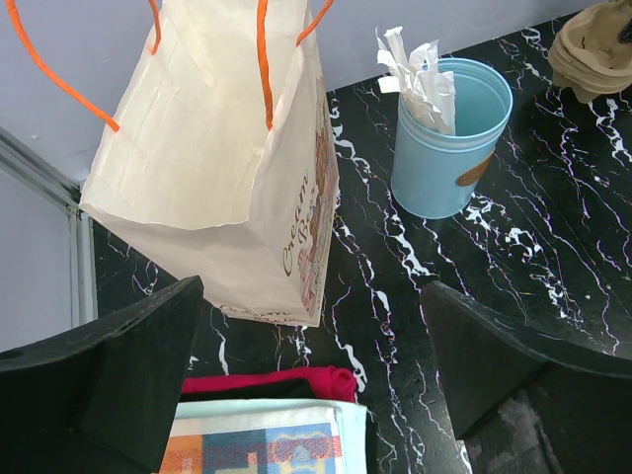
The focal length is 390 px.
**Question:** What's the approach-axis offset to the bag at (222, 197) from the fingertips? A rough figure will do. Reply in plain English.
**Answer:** Something like 24 cm.

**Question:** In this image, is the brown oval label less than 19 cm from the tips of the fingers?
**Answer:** nope

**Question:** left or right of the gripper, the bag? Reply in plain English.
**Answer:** left

